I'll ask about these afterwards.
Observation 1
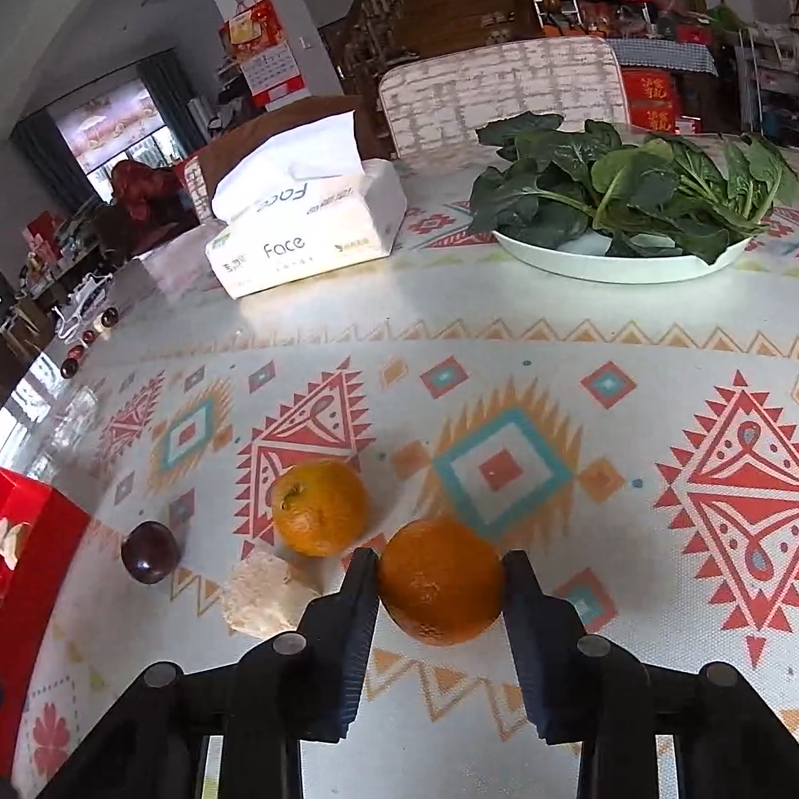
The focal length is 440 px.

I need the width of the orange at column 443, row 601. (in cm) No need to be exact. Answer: About 3 centimeters.
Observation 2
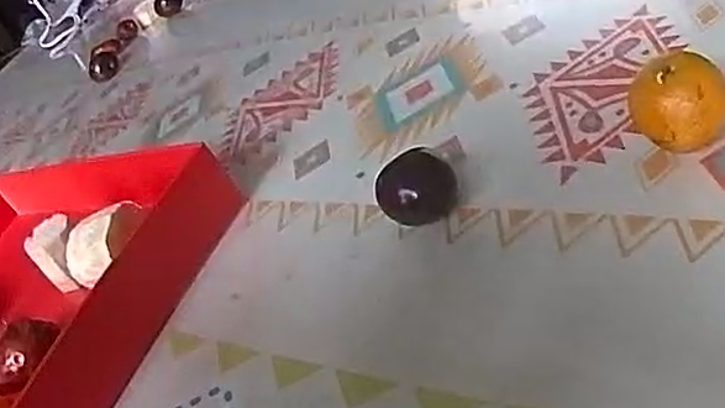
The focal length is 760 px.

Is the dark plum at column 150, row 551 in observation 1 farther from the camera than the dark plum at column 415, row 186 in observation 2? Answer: No.
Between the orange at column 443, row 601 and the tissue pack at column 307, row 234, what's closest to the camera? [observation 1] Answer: The orange.
